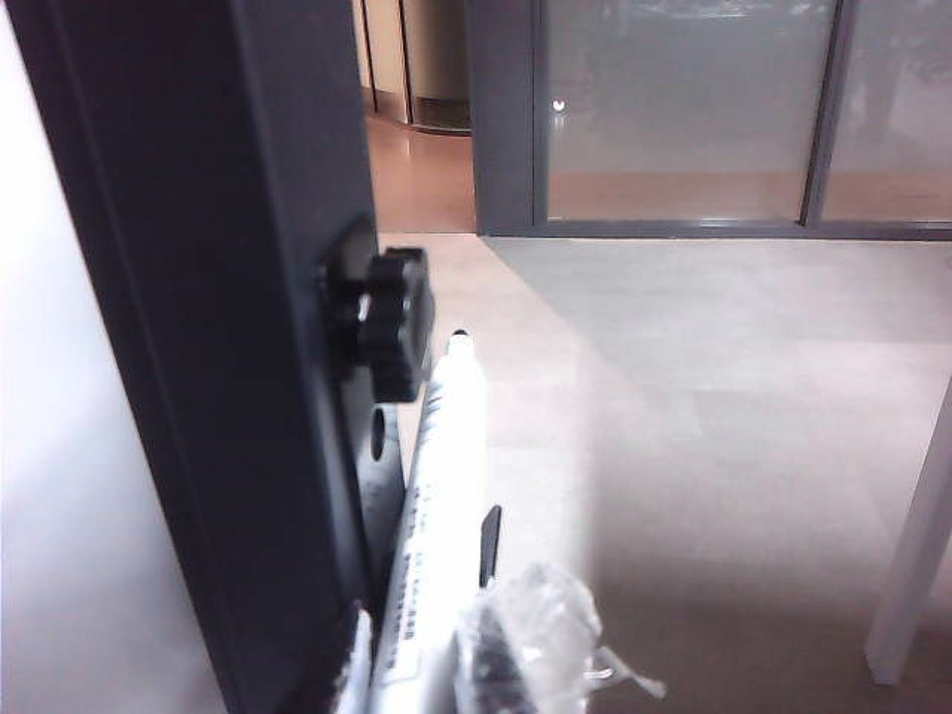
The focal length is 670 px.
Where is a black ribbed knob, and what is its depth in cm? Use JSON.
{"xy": [394, 327], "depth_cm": 9.4}
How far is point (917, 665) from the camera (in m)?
1.027
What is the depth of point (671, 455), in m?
1.509
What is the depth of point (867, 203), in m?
2.614
